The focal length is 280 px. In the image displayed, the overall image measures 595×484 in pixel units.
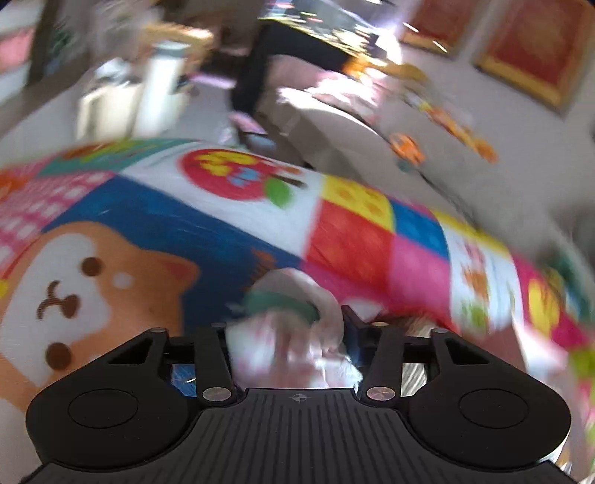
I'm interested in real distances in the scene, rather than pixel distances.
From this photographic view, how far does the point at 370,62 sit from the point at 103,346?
2272 millimetres

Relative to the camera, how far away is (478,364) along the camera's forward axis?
68 millimetres

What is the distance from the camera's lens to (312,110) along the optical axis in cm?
126.8

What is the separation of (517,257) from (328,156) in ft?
2.47

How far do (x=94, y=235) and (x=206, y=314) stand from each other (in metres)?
0.10

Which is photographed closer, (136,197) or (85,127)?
(136,197)

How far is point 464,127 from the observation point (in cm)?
130.5

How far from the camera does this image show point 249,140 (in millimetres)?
1188

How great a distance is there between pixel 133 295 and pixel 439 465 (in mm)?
165

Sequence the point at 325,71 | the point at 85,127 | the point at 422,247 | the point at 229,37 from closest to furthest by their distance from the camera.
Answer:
the point at 422,247 < the point at 85,127 < the point at 325,71 < the point at 229,37

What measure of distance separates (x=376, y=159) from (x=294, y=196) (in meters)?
0.90

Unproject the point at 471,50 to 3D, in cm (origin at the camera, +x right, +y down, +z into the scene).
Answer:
(112.7, -127.6, 120.9)

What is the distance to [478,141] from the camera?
1.16 m

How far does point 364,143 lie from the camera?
1170 mm

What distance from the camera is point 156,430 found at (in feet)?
0.15

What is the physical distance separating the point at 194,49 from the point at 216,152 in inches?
18.90

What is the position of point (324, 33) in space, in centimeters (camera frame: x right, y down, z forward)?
(20.9, -171.7, 176.0)

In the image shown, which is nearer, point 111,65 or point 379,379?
point 379,379

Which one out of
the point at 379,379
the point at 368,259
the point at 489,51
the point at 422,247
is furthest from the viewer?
the point at 489,51

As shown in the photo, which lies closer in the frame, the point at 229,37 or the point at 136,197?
the point at 136,197

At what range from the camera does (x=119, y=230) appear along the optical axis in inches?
6.69

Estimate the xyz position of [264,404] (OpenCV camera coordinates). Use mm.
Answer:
(-8, 38, 58)

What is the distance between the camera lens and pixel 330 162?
1.00 meters
